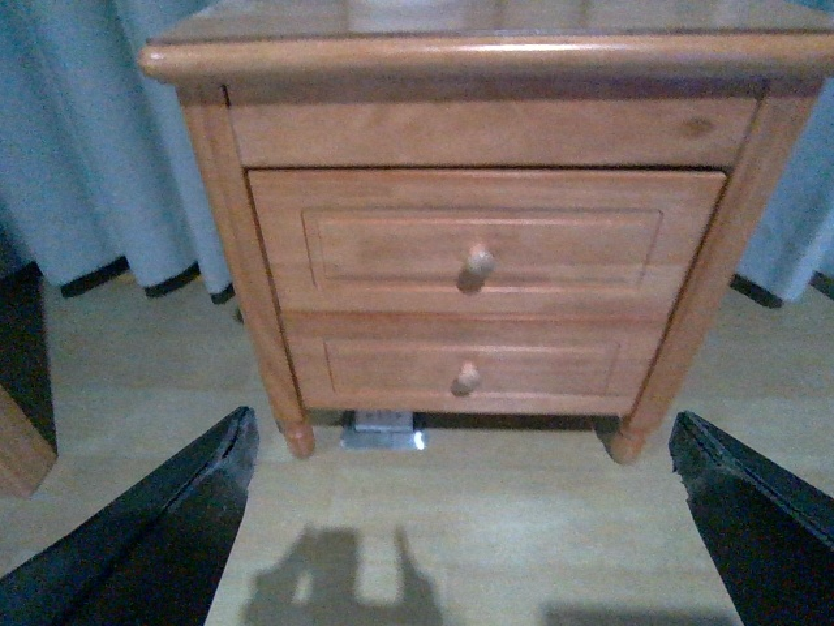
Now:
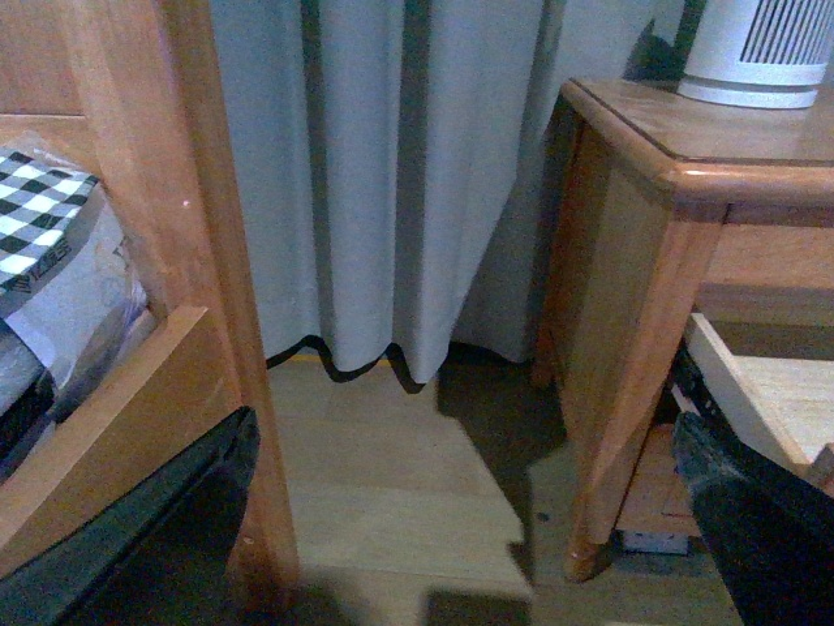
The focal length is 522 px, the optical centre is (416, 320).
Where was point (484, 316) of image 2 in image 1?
hidden
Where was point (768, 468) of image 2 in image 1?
on the gripper
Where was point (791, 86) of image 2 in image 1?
out of view
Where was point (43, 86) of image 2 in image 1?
out of view
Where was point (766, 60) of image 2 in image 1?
out of view
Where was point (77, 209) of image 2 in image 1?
out of view
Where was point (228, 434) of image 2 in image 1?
on the gripper
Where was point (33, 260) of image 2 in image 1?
out of view
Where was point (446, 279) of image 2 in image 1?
hidden
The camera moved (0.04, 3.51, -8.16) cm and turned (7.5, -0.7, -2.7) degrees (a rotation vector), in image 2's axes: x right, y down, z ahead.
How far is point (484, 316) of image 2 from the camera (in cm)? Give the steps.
In image 1: hidden, so can't triangulate
Depth ~ 92.3 cm
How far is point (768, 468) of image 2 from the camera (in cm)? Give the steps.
In image 1: it moves with the camera, so can't triangulate
Depth ~ 8.2 cm
